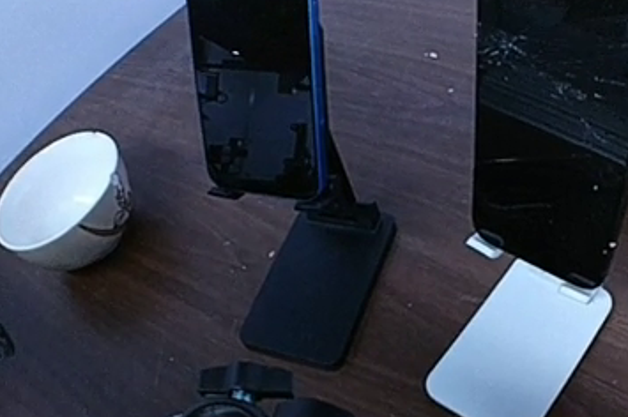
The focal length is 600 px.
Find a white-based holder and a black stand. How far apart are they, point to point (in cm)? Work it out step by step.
White-based holder: at (510, 363), depth ≈ 32.4 cm
Black stand: at (310, 306), depth ≈ 37.0 cm
Offset in the image plane ≈ 11.9 cm
Depth offset = 37.0 - 32.4 = 4.6 cm
Total distance = √(offset in the image plane² + depth offset²) = √(11.9² + 4.6²) = 12.8 cm
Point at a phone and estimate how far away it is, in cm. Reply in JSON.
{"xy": [568, 20], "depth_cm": 18.9}
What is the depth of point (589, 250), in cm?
24.5
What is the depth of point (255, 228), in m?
0.426
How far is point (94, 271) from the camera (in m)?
0.434
